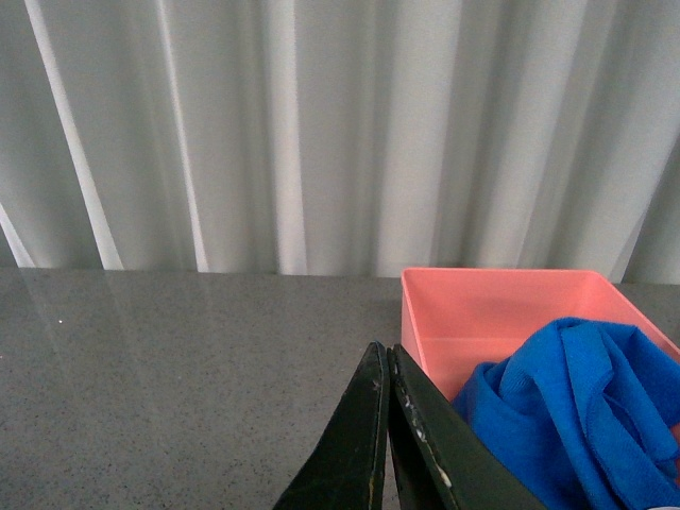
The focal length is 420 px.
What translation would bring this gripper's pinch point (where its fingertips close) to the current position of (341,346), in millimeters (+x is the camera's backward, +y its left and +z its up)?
(-458, 6, -92)

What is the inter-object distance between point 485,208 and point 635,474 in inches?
16.98

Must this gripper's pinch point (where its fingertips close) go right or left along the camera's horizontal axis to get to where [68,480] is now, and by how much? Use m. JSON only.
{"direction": "left", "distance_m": 0.261}

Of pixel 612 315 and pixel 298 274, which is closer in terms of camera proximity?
pixel 612 315

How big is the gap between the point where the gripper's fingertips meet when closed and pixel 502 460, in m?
0.333

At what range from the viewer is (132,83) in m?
0.592

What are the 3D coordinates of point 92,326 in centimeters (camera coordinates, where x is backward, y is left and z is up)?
(-59.1, 34.8, -9.4)

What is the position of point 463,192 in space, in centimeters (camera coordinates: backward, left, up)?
(-67.4, -19.7, 10.7)

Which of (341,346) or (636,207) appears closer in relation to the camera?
(341,346)

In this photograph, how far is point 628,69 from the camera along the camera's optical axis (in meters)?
0.560

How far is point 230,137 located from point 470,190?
380 millimetres

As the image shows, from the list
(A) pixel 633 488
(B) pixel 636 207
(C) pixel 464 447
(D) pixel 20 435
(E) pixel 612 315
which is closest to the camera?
(C) pixel 464 447

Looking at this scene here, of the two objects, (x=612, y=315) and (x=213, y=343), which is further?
(x=213, y=343)

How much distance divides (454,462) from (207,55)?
0.614 metres

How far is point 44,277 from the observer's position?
703 mm

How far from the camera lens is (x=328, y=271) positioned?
728mm

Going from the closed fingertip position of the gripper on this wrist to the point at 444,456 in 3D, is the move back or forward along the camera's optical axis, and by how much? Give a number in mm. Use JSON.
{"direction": "back", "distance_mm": 36}

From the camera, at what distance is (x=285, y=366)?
20.68 inches

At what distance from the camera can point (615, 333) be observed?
0.384 m

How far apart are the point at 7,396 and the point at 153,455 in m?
0.208

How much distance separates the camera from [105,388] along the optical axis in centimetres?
49.0

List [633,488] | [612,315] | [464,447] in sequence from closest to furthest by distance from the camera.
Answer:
[464,447] < [633,488] < [612,315]

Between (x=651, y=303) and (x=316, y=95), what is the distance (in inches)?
23.47

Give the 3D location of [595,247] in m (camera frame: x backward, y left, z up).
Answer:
(-0.683, -0.415, 0.021)

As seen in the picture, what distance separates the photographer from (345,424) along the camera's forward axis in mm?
71

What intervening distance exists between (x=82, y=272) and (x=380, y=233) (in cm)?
51.2

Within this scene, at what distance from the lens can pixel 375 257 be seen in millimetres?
725
